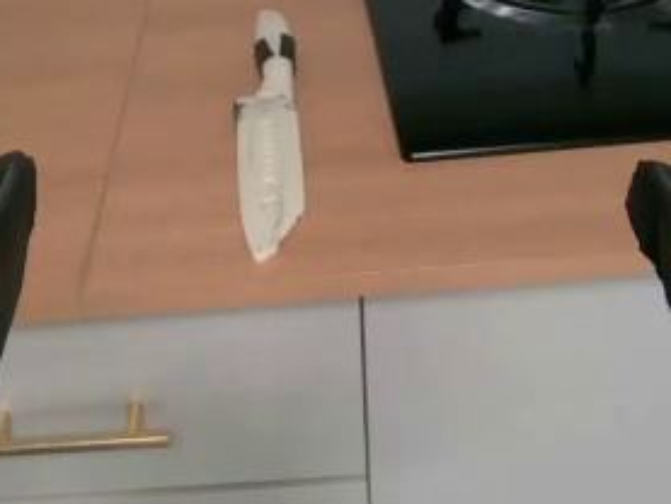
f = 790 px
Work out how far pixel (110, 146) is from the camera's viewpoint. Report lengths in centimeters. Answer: Estimated at 54.2 centimeters.
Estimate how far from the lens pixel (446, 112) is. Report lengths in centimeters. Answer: Somewhere near 54.7 centimeters.
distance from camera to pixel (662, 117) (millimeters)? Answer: Looks like 539 millimeters.
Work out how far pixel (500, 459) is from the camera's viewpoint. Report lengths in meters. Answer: 0.647 meters from the camera.
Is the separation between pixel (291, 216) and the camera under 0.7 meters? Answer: yes
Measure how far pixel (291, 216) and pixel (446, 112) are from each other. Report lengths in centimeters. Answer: About 14.9 centimeters apart.
